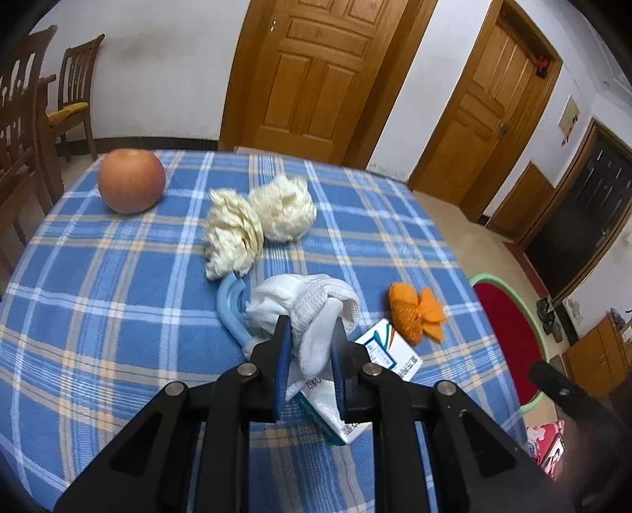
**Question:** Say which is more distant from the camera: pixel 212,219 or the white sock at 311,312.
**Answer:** pixel 212,219

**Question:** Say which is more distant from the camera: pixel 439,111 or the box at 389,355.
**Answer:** pixel 439,111

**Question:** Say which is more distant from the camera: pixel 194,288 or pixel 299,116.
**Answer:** pixel 299,116

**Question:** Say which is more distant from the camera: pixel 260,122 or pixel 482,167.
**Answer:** pixel 482,167

